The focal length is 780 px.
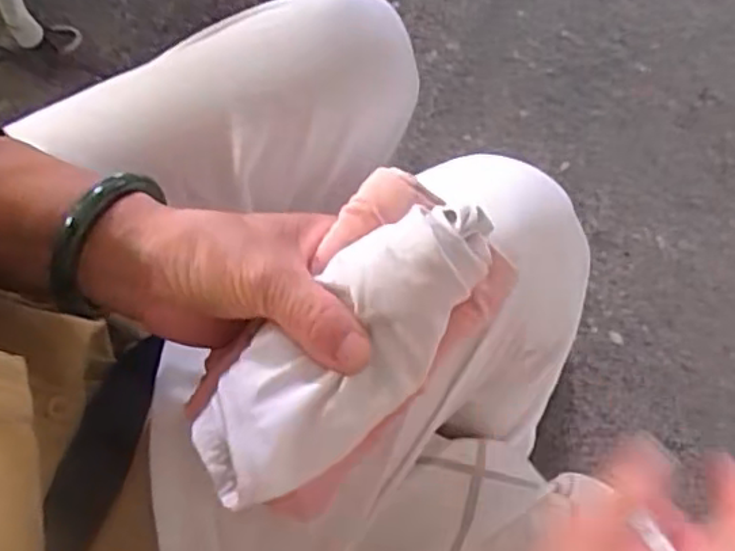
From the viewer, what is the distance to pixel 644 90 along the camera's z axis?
0.930 meters

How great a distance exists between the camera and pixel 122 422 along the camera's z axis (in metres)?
0.389

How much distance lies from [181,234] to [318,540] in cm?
16.3

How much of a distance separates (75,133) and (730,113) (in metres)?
0.778

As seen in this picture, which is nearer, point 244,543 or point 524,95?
point 244,543

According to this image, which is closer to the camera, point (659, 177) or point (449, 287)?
point (449, 287)

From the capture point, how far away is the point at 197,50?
1.472 ft

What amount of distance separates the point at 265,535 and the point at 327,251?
0.141 metres

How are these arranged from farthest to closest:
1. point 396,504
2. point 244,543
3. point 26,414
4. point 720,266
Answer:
1. point 720,266
2. point 396,504
3. point 244,543
4. point 26,414

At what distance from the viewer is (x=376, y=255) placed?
30.9 centimetres

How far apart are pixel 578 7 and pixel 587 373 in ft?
1.550

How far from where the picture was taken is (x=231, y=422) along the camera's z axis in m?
0.293

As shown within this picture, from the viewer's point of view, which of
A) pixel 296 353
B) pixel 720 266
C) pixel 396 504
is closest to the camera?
pixel 296 353

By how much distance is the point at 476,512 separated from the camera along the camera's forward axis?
454 millimetres

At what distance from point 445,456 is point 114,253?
0.811ft

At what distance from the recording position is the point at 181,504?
36.3cm

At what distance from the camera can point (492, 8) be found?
968mm

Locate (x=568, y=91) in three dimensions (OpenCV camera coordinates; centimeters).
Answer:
(24.4, -22.3, 93.9)

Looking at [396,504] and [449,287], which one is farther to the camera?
[396,504]

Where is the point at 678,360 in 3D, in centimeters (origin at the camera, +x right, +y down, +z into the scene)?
(34.3, 9.3, 85.4)

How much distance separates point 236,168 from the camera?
42.3cm

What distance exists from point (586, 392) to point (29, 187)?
2.159 ft

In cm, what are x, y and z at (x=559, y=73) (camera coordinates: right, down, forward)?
(23.5, -24.7, 95.0)
